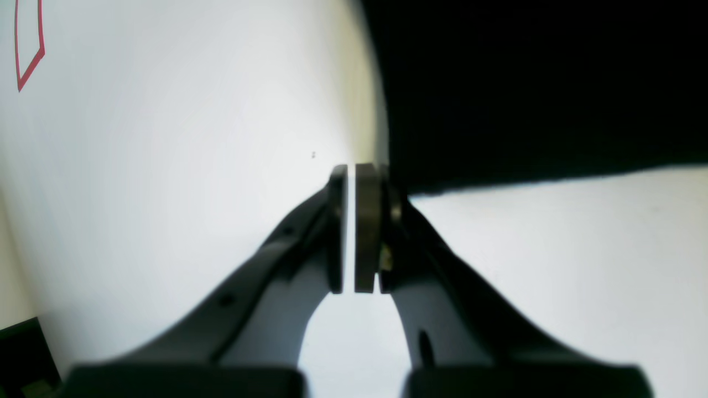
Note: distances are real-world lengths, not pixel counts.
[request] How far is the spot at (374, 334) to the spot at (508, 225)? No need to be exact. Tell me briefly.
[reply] Close to 8cm.
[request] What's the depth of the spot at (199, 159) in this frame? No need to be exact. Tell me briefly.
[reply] 18cm from the camera.
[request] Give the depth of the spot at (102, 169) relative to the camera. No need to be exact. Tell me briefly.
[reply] Looks like 24cm.
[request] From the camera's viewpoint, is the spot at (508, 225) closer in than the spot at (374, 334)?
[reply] yep
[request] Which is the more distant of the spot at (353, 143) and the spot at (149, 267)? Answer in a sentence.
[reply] That's the spot at (149, 267).
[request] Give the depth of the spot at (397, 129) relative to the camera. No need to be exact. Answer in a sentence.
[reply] I'd estimate 11cm.
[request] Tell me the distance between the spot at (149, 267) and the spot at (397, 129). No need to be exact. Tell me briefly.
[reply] Somewhere around 22cm.
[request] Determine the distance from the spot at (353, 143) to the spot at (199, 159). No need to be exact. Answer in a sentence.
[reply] It comes to 11cm.
